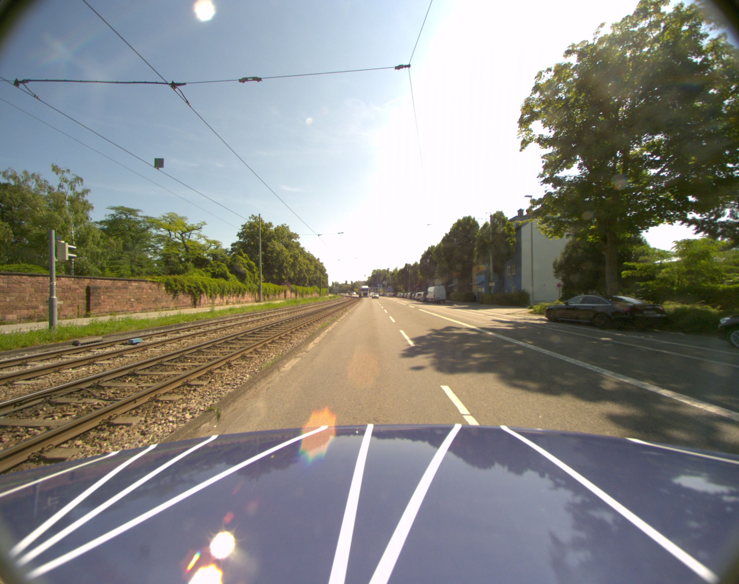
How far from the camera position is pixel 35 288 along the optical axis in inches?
440

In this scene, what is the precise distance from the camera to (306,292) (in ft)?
212

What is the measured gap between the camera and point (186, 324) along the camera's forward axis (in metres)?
12.1

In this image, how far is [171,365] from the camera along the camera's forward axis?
6135mm

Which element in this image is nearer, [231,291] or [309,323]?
[309,323]

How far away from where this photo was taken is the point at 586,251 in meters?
19.2

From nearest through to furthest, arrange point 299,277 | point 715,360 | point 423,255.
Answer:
point 715,360, point 423,255, point 299,277

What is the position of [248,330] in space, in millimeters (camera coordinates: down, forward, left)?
(1589, 11478, 5428)

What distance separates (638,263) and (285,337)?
76.1 ft

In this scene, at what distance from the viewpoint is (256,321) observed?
1400 cm

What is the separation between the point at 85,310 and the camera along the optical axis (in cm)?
1311

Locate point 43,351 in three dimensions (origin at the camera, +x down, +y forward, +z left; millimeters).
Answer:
(1462, 6759, 8531)

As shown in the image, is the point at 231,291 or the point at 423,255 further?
the point at 423,255

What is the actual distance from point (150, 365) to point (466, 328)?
10.6 metres

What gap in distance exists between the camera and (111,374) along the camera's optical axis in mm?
5525

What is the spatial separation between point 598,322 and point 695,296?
6.89 meters

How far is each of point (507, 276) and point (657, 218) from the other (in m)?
21.1

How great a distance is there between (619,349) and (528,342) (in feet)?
7.52

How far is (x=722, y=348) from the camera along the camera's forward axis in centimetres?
764

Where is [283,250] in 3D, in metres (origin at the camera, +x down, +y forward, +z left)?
(-8.31, 48.53, 16.35)

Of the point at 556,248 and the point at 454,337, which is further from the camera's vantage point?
the point at 556,248

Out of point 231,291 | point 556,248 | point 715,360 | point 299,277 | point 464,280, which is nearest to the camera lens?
point 715,360

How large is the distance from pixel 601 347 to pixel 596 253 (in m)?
15.0
